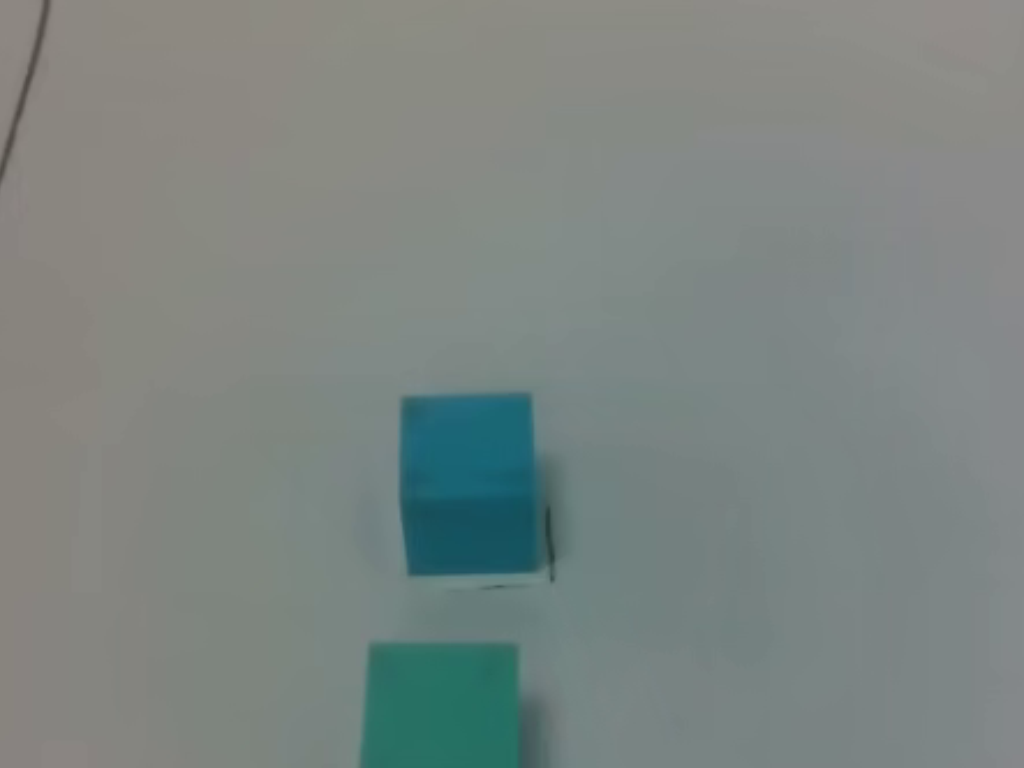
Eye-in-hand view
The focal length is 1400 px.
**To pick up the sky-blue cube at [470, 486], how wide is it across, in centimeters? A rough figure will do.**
4 centimeters, roughly.

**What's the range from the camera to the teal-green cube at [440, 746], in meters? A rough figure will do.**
Maybe 0.36 meters.

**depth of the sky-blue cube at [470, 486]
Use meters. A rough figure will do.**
About 0.41 meters from the camera.

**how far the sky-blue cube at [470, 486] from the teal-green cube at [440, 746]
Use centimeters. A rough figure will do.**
~8 centimeters

